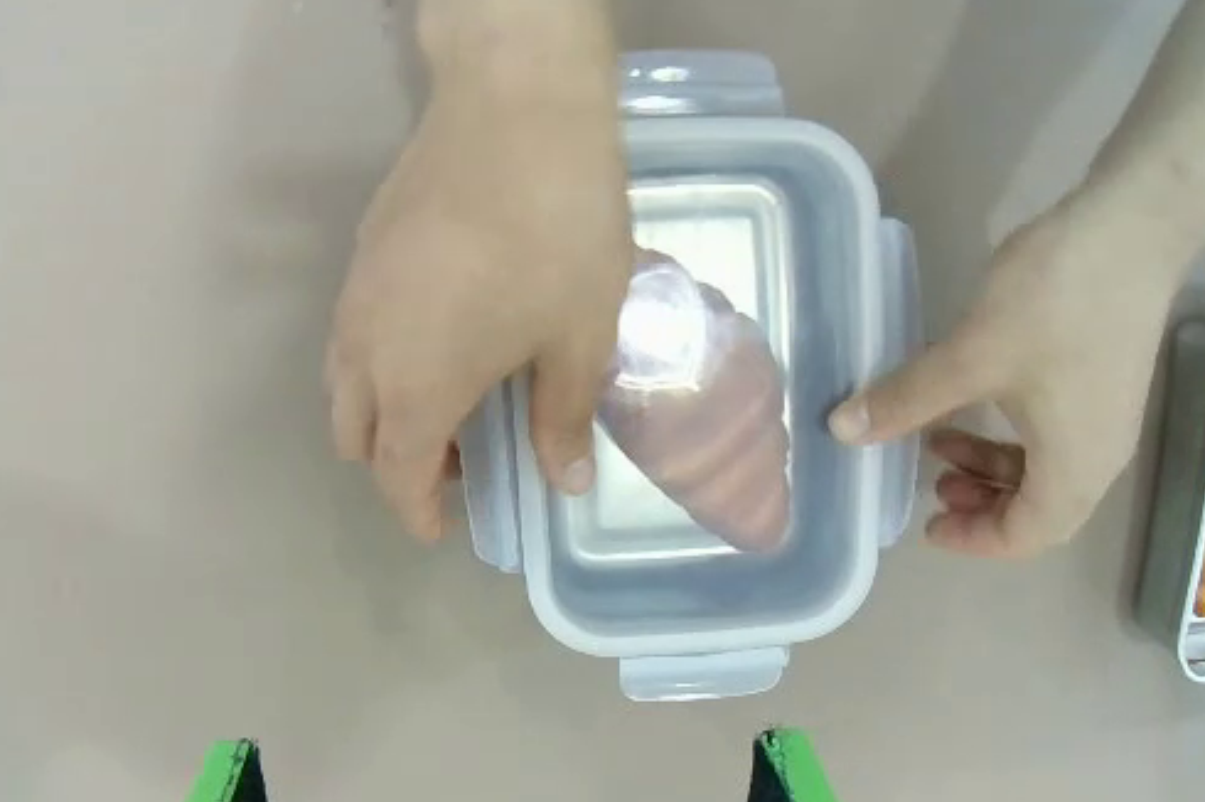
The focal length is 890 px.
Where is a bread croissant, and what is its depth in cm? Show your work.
Pixel: (724, 424)
Endpoints: (642, 470), (763, 338)
Size in pixels = sqrt((763 - 642)^2 + (470 - 338)^2) = 179 px
True size: about 6.8 cm
Depth = focal length * true size / size in pixels = 890 * 6.8 / 179 = 33.8 cm
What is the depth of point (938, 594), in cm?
37.8
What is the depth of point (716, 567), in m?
0.378
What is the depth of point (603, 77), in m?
0.225
